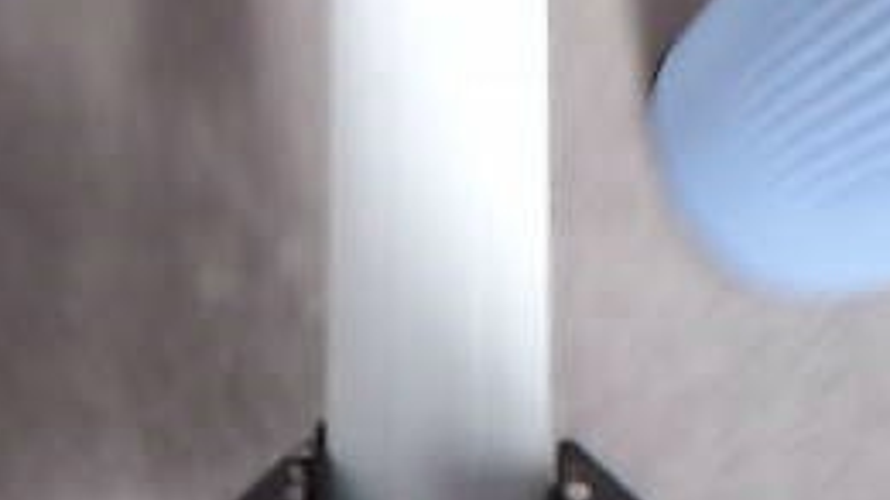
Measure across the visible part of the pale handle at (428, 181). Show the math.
Actual size ~ 1.7 cm
Endpoints: (330, 181), (549, 181)
Size in pixels = 549 - 330 = 219 px
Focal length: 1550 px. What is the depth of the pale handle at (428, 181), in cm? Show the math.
Distance = focal length * actual size / size in pixels = 1550 * 1.7 / 219 = 12.0 cm
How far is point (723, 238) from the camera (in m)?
0.264
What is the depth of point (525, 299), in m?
0.119
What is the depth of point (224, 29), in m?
0.250
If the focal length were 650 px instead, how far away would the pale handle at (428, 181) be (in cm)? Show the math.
Distance = focal length * actual size / size in pixels = 650 * 1.7 / 219 = 5.0 cm
